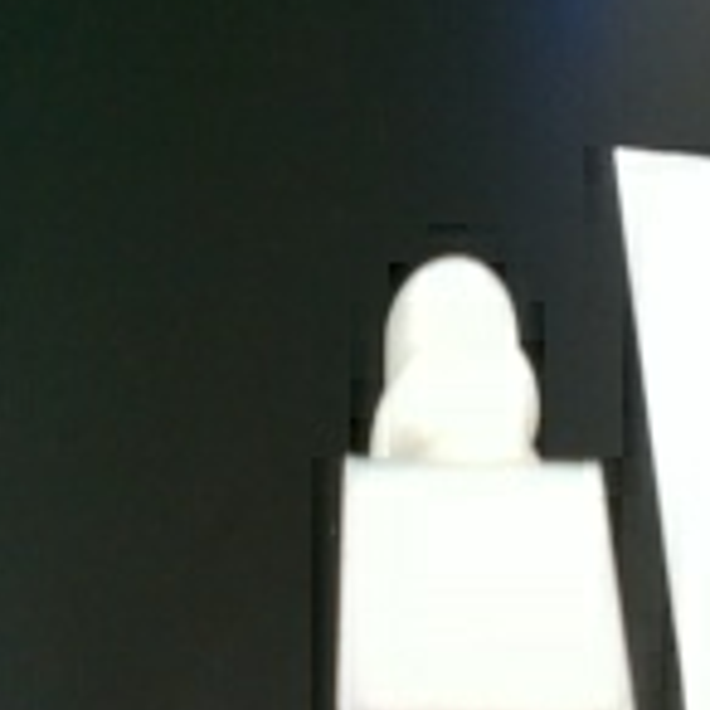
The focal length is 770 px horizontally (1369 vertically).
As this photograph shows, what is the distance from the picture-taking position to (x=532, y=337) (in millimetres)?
229

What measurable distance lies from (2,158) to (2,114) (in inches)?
0.45

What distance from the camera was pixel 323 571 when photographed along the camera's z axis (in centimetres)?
20.0

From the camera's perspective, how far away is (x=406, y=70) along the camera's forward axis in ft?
0.890

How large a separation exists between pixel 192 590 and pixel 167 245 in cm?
6.7

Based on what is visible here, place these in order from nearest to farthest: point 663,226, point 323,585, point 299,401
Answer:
point 323,585
point 299,401
point 663,226

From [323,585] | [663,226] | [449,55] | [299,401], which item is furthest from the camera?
[449,55]

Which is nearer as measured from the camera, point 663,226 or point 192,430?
point 192,430

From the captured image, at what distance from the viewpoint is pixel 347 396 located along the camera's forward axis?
8.66 inches

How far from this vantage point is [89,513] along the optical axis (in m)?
0.205

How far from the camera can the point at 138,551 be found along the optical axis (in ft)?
0.659

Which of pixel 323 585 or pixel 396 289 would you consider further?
pixel 396 289

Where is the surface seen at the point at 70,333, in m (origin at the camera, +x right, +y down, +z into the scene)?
(-0.079, -0.003, 0.225)

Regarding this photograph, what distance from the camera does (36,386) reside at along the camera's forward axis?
0.218m

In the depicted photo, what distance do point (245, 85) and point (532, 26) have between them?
105 millimetres

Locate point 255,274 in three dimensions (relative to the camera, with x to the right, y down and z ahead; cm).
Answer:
(-3.0, -1.3, 23.5)

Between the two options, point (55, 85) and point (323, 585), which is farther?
point (55, 85)

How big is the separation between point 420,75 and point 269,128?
5.4 cm

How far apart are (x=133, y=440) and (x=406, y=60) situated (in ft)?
0.397

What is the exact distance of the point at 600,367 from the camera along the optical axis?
0.227 metres

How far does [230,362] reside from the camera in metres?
0.223

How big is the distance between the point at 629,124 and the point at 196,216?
0.488 feet

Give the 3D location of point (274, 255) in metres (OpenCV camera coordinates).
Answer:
(-0.024, -0.017, 0.238)
